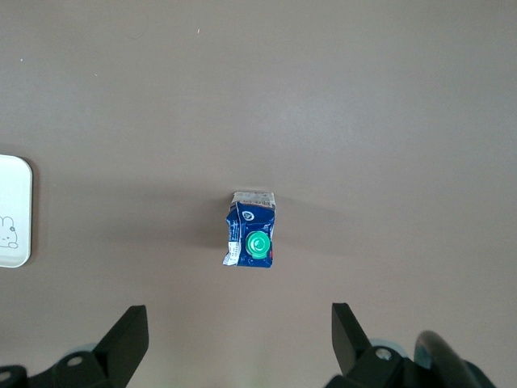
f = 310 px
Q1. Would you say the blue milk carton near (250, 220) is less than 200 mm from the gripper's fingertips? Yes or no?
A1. No.

